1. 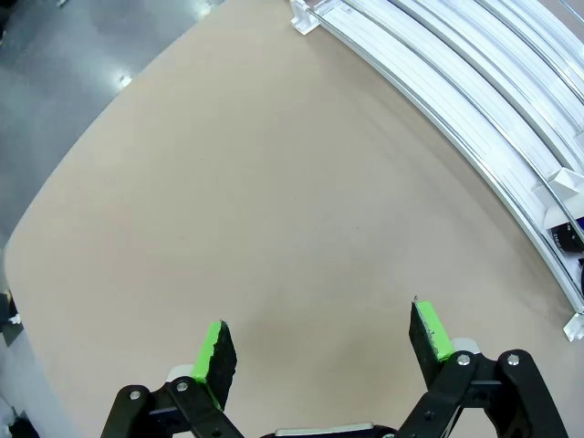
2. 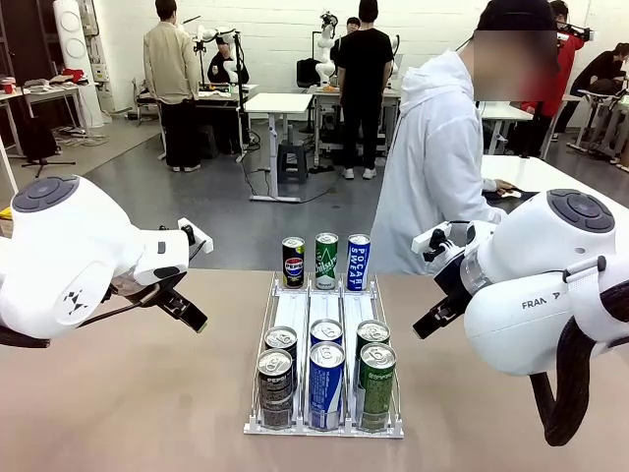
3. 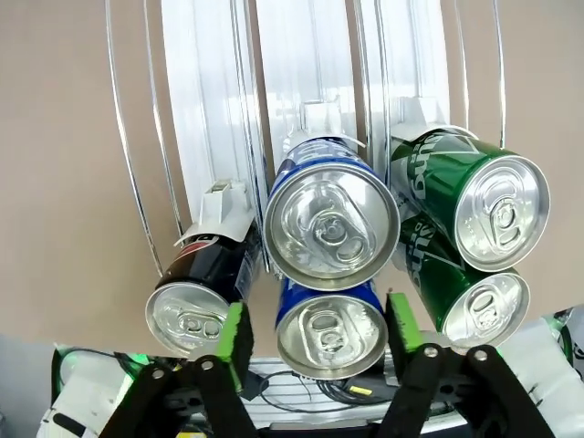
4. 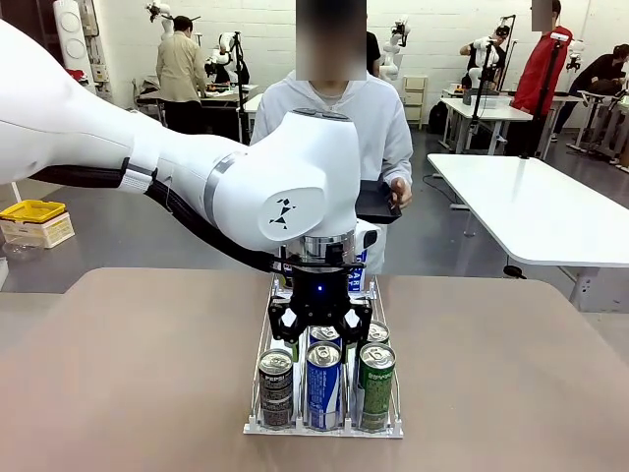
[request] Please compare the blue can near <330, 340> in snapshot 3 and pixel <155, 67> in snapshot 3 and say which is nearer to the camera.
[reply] the blue can near <330, 340> in snapshot 3
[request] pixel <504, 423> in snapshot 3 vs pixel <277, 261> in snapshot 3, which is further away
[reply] pixel <277, 261> in snapshot 3
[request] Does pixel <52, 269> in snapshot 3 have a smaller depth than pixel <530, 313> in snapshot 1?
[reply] nope
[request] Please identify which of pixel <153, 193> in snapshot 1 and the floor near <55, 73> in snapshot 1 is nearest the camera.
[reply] pixel <153, 193> in snapshot 1
